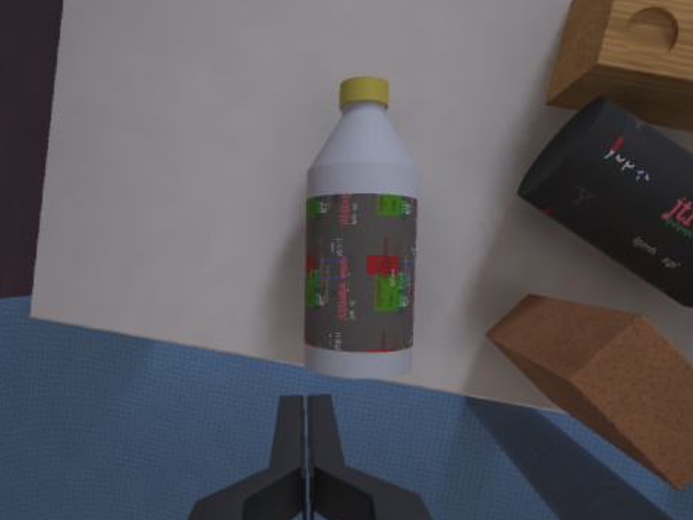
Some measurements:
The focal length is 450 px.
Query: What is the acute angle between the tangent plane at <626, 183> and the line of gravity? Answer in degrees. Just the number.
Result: 73
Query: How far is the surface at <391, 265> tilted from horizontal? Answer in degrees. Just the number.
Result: 31
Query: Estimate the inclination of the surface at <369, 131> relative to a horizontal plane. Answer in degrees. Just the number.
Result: 33
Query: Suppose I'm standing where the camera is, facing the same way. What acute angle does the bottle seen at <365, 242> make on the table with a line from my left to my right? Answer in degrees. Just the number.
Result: 89
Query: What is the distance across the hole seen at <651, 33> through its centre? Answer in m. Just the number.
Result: 0.03
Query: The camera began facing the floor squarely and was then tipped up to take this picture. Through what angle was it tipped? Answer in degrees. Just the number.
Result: 0
